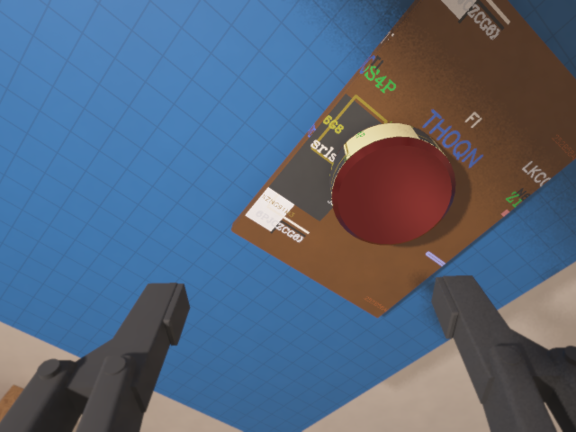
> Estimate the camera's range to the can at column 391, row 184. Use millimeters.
255 mm
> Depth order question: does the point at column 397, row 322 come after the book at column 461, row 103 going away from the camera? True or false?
true
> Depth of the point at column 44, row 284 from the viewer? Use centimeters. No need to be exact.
38 cm
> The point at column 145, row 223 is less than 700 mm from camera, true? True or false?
true
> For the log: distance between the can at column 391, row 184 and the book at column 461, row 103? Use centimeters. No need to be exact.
7 cm
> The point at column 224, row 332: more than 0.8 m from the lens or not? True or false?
false
